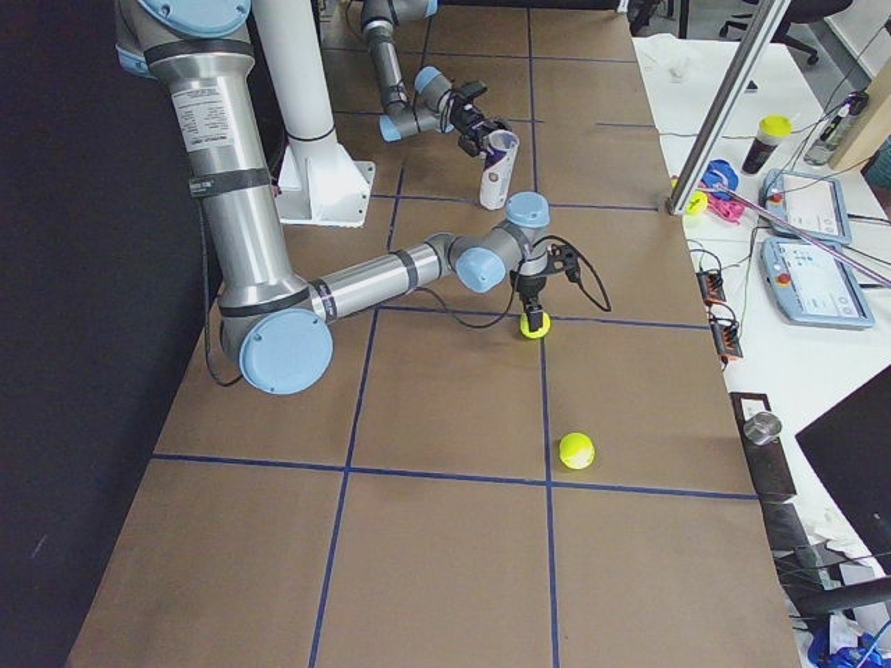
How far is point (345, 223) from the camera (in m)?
1.407
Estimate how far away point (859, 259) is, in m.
1.484
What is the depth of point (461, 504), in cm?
98.5
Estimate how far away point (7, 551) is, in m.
0.804
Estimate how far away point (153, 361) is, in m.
1.187
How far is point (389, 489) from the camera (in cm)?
100.4
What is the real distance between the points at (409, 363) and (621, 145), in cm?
102.9
